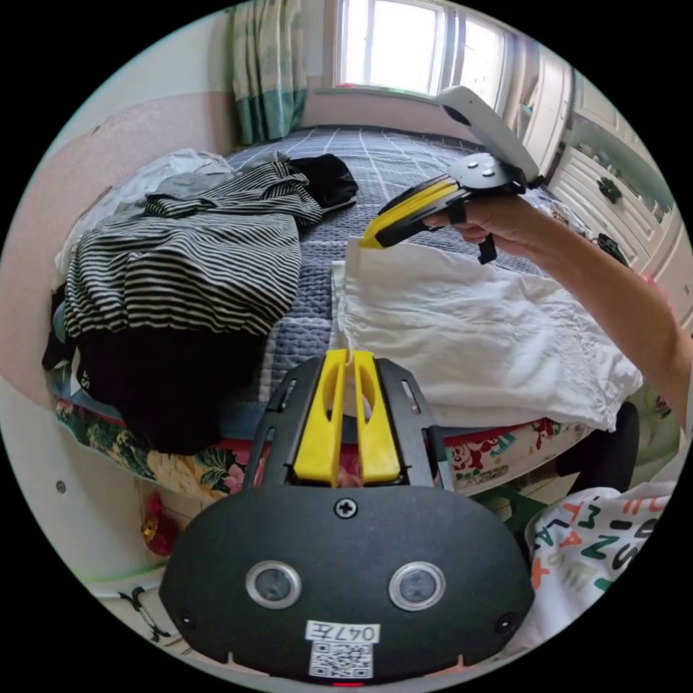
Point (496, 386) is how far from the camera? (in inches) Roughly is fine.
Roughly 8 inches.
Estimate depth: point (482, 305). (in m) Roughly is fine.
About 0.26 metres.
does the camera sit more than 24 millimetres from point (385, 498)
yes
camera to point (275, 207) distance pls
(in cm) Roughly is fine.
25 centimetres.
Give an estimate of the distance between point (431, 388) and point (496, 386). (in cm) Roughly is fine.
Around 9 centimetres.
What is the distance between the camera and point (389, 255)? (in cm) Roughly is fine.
Estimated at 27 centimetres.
